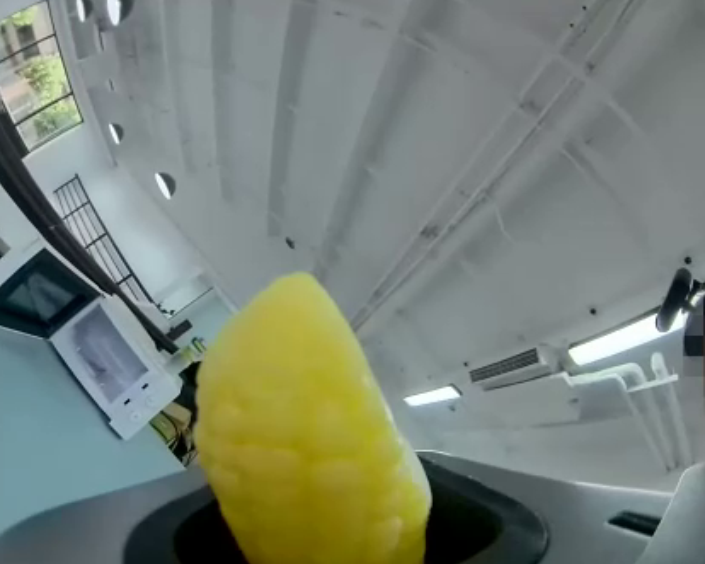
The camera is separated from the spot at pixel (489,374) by 2.21 m.
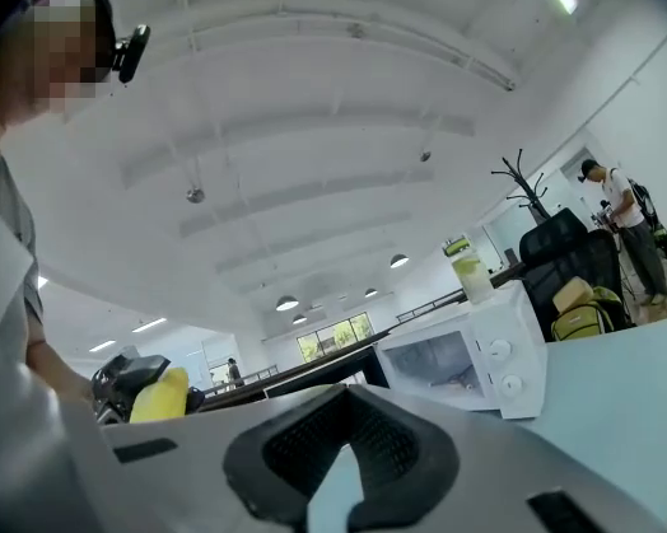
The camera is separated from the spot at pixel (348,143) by 2.85 m.
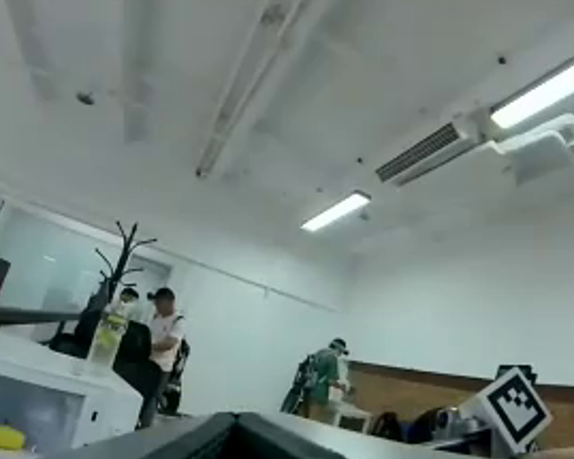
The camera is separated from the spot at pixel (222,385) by 4.17 m.
